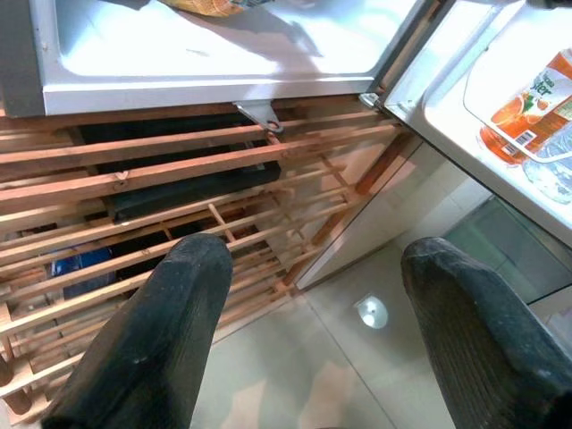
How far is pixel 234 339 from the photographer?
0.860m

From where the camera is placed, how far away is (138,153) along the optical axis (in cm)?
27.4

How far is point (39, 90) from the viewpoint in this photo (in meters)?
0.231

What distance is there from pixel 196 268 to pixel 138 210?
343mm

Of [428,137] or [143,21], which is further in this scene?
[428,137]

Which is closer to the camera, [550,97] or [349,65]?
[550,97]

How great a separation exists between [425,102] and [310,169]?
0.844ft

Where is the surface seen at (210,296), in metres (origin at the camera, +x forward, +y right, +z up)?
(0.085, -0.018, -0.019)

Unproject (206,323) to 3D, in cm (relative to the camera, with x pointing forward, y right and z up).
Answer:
(8.5, -1.9, -2.5)

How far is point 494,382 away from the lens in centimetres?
6.1

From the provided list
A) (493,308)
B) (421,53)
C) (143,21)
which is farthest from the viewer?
(421,53)

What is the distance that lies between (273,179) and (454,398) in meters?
0.442

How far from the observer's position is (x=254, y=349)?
0.863m

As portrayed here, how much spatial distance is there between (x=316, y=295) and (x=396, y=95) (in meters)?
0.671

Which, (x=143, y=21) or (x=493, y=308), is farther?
(x=143, y=21)

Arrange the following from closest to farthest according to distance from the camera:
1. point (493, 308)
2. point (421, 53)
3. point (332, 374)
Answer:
1. point (493, 308)
2. point (421, 53)
3. point (332, 374)

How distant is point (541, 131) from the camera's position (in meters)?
0.330

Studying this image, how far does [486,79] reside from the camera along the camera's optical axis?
0.352 metres

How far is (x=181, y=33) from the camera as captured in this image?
1.040 ft

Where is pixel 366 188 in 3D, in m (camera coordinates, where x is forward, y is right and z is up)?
(0.661, 0.142, 0.048)

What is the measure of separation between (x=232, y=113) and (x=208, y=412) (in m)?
0.682

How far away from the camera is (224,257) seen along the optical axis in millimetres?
97

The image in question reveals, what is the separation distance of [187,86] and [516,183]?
328mm
